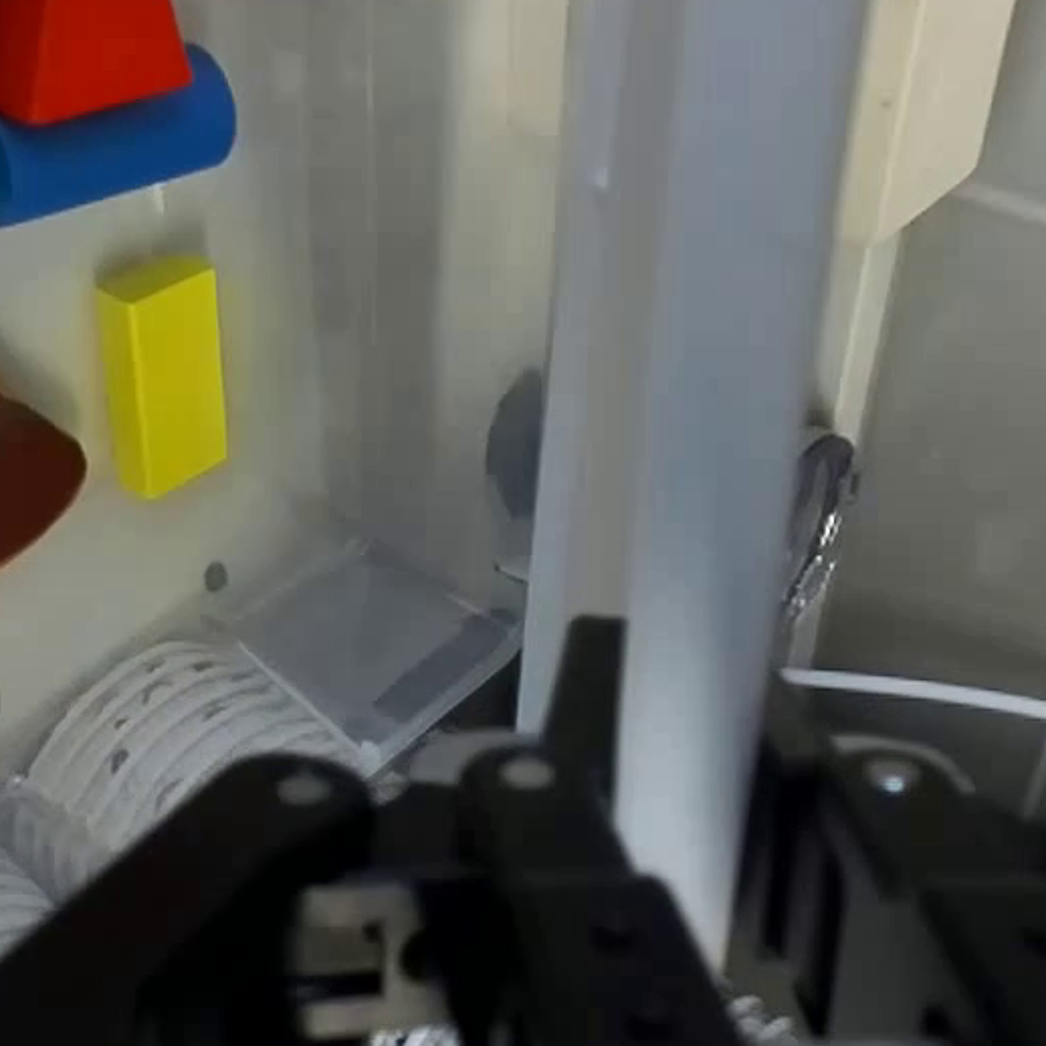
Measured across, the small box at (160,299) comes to 31 millimeters.
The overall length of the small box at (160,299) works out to 61 millimeters.
